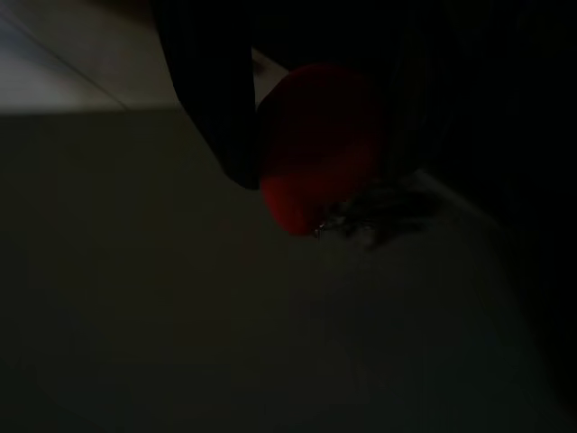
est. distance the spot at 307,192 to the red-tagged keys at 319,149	1.1 centimeters
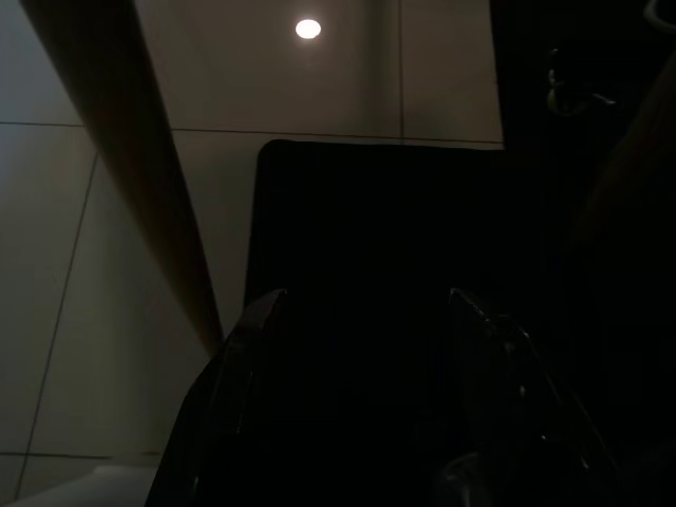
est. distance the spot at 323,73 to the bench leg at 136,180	73.2 centimeters
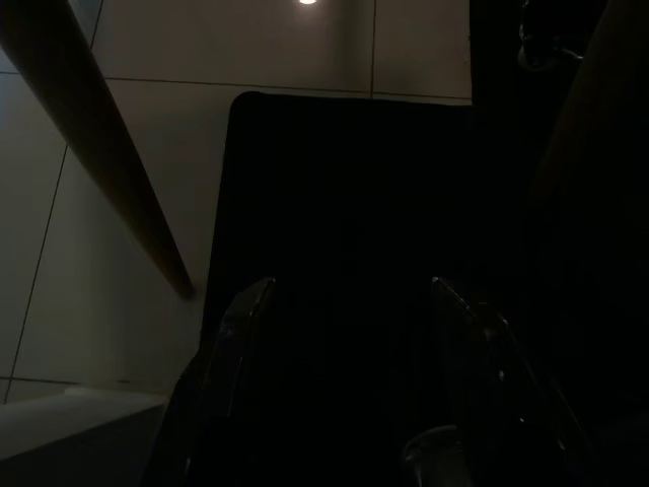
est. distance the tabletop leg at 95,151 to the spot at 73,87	7.3 centimeters
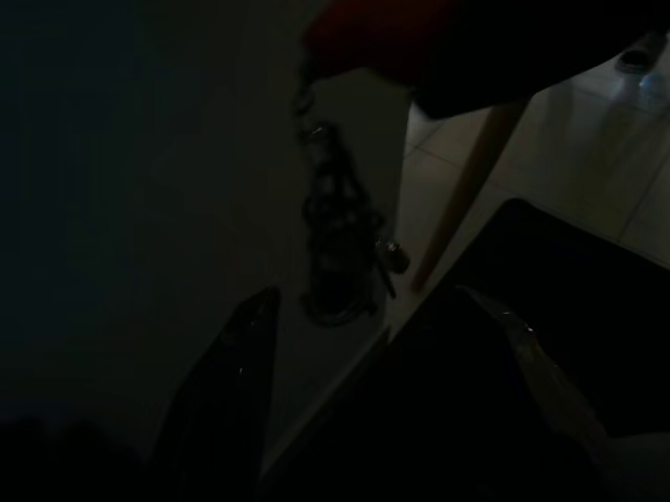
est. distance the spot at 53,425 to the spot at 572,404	38.9 centimeters
